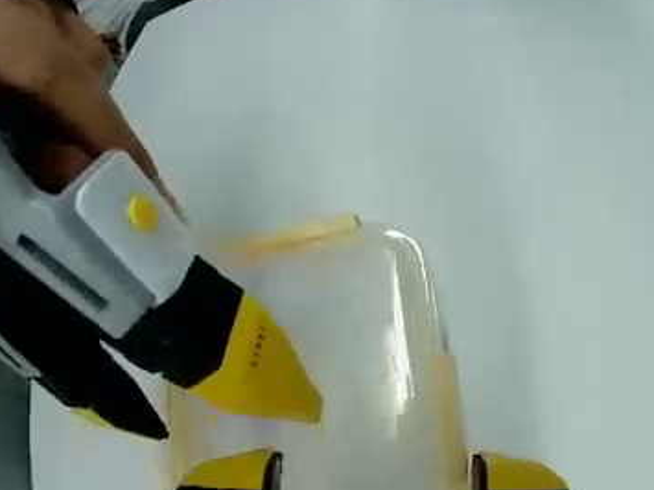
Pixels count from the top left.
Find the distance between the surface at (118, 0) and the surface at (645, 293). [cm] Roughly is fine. Roughly 116cm.
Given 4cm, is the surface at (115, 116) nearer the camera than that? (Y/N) N.
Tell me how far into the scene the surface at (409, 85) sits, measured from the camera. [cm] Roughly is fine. Roughly 29cm.
